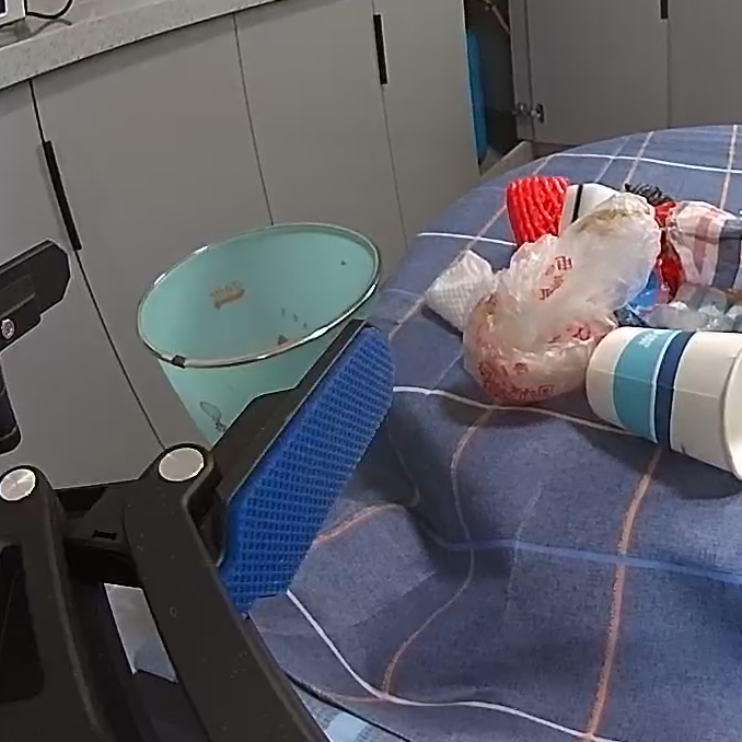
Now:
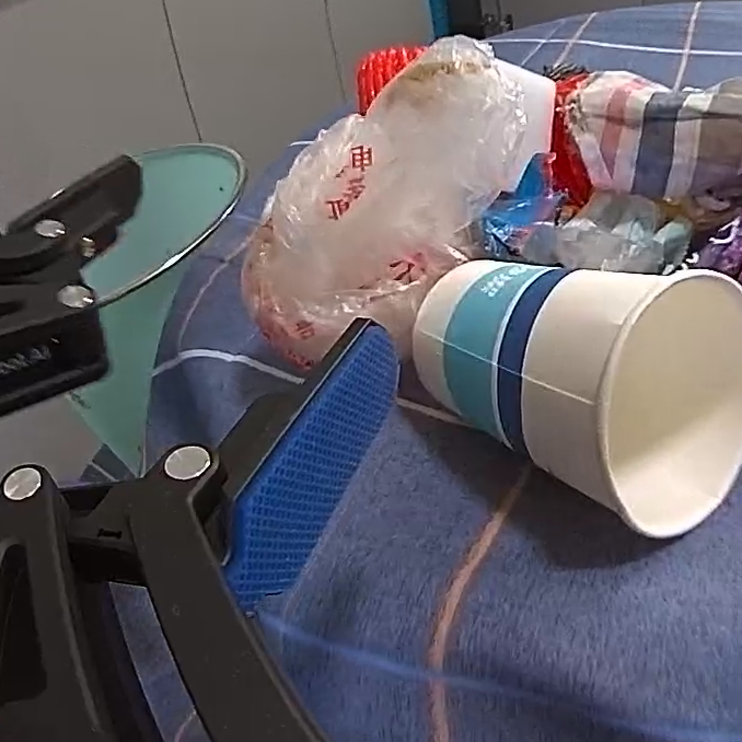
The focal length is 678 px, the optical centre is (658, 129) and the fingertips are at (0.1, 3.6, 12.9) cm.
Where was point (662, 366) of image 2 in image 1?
out of view
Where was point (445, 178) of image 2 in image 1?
[612, 278]
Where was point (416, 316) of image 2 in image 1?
[590, 360]
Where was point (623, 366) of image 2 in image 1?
[734, 381]
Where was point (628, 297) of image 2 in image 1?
[735, 345]
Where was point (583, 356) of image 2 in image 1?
[713, 376]
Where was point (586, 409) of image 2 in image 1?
[717, 405]
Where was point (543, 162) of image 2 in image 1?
[656, 265]
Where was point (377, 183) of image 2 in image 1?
[570, 279]
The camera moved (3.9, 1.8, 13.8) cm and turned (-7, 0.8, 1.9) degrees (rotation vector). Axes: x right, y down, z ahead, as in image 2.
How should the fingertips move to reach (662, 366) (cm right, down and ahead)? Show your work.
In image 1: out of view, so can't triangulate
Estimated depth: about 15.2 cm
Right of the camera: about 0.1 cm
Down from the camera: about 5.5 cm
From the fingertips = (right, down, depth) - fingertips = (0.1, 5.5, 15.2) - (0.1, 3.6, 12.9) = (0.0, 1.9, 2.3) cm
Between the fingers? no
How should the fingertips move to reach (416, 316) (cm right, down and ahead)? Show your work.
In image 1: (590, 360)
Lens distortion: too large to triangulate
Estimated depth: about 19.0 cm
Right of the camera: about -7.3 cm
Down from the camera: about 5.7 cm
From the fingertips = (right, down, depth) - fingertips = (-7.3, 5.7, 19.0) - (0.1, 3.6, 12.9) = (-7.4, 2.1, 6.1) cm
Between the fingers? no
